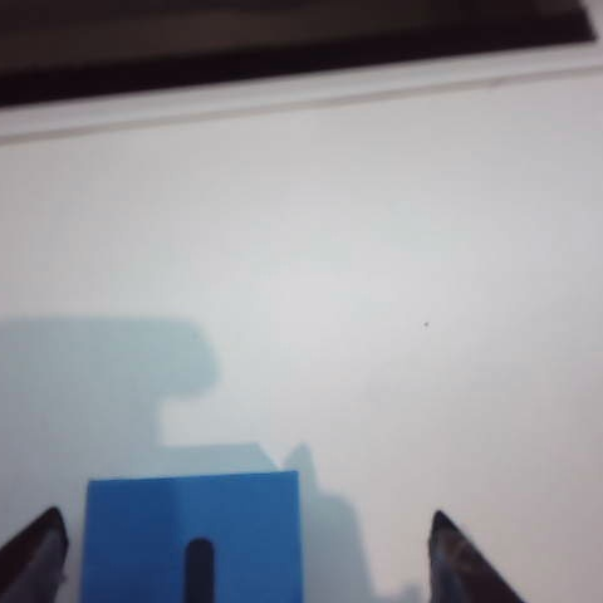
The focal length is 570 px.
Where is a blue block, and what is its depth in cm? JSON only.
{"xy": [143, 521], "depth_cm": 13.0}
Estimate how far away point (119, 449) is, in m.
0.182
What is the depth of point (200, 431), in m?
0.186
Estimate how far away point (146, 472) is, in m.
0.180
